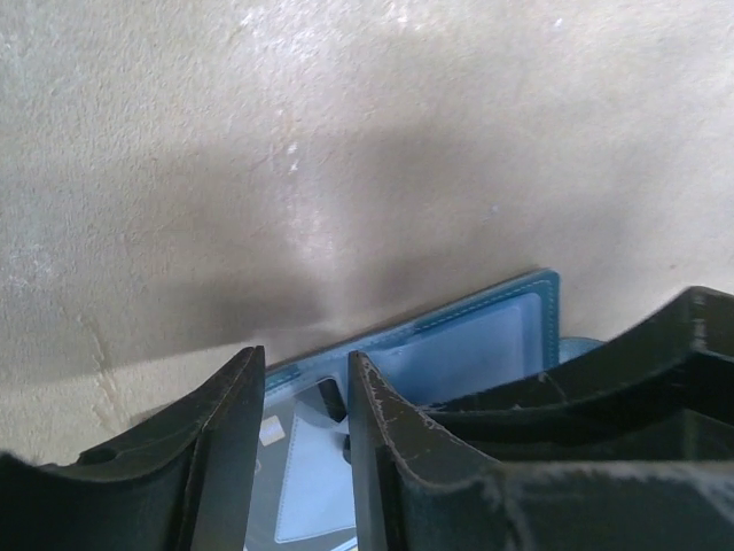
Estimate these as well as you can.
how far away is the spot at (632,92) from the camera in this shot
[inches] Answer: 6.8
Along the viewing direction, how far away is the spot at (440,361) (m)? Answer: 0.181
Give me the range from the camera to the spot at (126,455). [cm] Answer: 6.9
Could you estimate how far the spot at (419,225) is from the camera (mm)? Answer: 163
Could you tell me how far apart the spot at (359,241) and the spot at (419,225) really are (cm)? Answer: 2.1
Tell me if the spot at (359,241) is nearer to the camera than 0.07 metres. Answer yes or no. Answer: no
